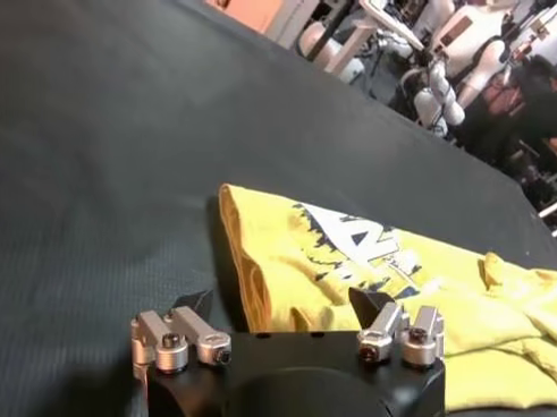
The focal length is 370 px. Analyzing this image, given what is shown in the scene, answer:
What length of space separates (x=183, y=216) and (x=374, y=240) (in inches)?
7.22

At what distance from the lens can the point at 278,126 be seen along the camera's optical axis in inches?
16.11

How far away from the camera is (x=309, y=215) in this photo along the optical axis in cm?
30.3

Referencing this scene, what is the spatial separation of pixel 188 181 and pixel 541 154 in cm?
391.5

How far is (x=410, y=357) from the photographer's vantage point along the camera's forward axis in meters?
0.158

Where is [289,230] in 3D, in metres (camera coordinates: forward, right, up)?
(0.281, 0.008, -0.017)

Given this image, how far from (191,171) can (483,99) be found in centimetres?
347.4

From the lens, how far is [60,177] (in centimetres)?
21.5

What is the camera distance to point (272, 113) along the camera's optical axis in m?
0.418

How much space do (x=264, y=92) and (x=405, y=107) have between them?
7.084 ft

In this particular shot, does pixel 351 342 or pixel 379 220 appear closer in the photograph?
pixel 351 342

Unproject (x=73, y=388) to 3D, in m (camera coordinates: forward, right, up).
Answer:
(0.158, -0.089, -0.078)

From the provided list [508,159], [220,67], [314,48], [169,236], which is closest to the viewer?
[169,236]

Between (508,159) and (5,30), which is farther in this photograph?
(508,159)

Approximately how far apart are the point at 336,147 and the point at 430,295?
204 millimetres

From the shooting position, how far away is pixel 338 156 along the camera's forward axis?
0.453 m

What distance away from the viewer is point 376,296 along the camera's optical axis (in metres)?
0.223

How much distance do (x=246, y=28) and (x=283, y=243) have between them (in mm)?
377

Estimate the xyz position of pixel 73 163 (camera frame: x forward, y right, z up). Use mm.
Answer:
(226, -128, 28)

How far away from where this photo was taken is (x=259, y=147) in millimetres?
362

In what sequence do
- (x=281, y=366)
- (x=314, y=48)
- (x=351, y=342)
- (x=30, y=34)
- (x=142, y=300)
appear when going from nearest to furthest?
(x=281, y=366), (x=351, y=342), (x=142, y=300), (x=30, y=34), (x=314, y=48)

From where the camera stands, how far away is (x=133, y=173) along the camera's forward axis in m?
0.251

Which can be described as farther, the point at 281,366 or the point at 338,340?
the point at 338,340
